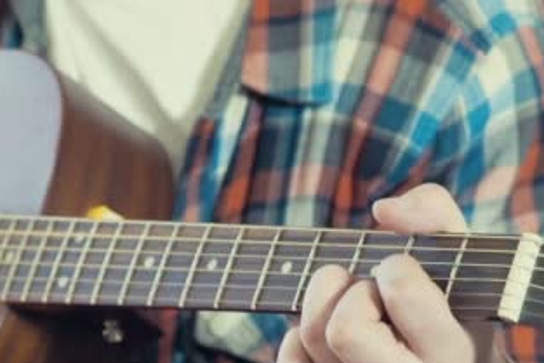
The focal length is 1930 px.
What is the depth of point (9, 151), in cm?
128.3
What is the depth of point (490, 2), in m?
1.287
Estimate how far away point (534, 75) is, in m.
1.280
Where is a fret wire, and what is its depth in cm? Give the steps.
Location: (80, 261)
Endpoints: (66, 303), (96, 221)
Size in the image = sqrt((96 - 66)^2 + (303 - 221)^2) = 87 px
Real size: about 5.4 cm
Depth = focal length * real size / size in the image = 1930 * 5.4 / 87 = 119.8 cm
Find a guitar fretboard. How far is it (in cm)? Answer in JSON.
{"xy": [181, 261], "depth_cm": 114.2}
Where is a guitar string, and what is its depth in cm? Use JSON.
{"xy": [205, 301], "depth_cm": 112.4}
